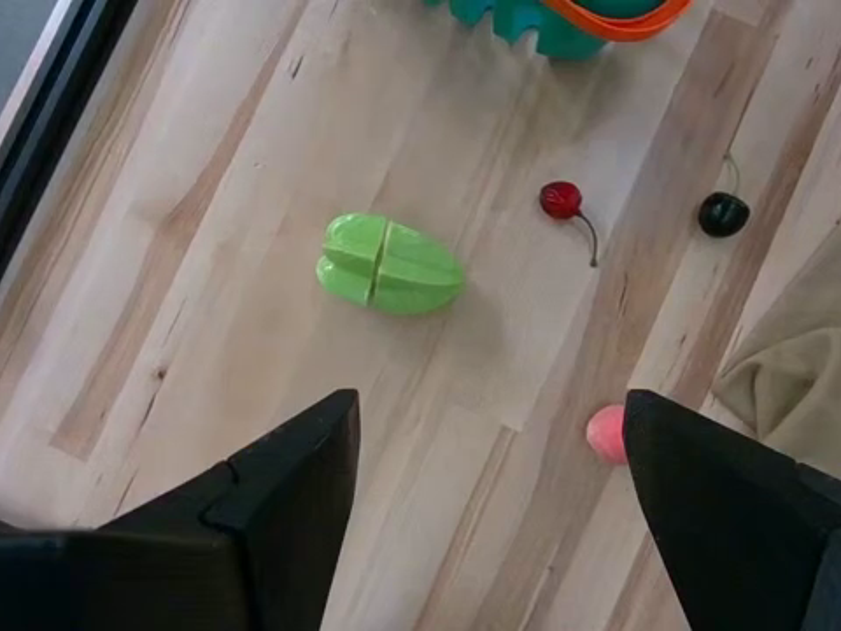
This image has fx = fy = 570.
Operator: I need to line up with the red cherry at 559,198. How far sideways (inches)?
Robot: 1.9 in right
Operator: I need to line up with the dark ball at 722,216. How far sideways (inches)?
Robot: 5.4 in right
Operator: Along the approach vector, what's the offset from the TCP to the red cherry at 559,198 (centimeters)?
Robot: 22.4 cm
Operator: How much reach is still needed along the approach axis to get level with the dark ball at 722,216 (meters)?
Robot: 0.217 m
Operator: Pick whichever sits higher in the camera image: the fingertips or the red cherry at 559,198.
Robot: the red cherry at 559,198
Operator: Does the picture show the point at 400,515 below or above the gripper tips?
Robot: below
